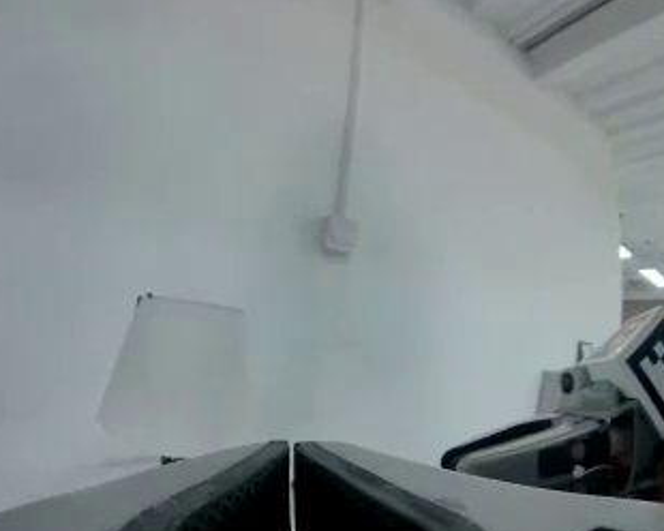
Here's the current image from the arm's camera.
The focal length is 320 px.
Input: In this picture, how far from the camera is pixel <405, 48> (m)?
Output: 1.052 metres.
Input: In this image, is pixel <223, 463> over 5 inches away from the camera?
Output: No.
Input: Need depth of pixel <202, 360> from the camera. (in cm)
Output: 34.7 centimetres.
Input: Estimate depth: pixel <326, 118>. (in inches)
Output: 34.3 inches.
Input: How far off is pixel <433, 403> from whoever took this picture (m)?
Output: 0.946 metres.
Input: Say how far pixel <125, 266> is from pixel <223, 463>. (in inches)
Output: 26.6 inches.
